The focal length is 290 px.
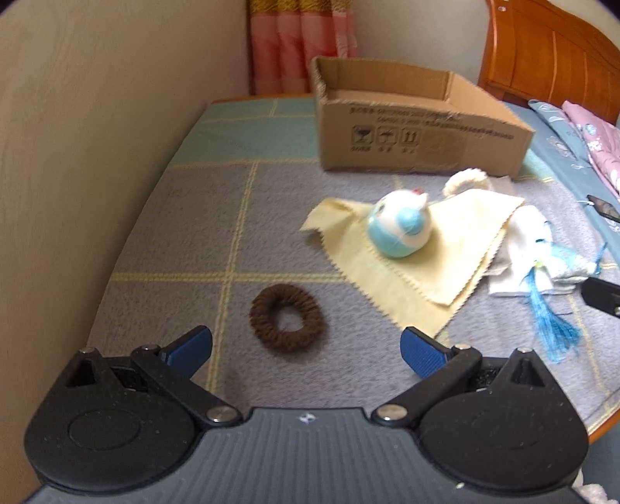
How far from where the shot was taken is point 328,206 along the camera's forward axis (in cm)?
22.6

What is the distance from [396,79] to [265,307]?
44.4 centimetres

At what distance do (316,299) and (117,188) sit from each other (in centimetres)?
21.5

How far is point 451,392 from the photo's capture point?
71mm

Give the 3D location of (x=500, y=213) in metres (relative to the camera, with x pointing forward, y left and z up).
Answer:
(0.184, -0.149, 0.037)

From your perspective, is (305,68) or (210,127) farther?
(305,68)

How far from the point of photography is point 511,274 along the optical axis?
0.187 metres

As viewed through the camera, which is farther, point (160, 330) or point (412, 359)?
point (160, 330)

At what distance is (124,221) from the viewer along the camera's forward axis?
0.243 meters

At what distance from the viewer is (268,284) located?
0.200 meters

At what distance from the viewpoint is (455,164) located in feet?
0.887

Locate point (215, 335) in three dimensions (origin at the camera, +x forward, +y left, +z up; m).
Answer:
(0.175, 0.058, -0.048)

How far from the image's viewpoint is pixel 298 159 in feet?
0.980

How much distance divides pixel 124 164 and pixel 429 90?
0.480m

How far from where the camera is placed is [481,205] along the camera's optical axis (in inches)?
7.59

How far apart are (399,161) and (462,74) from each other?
1197 millimetres

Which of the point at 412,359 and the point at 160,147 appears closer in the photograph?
the point at 412,359
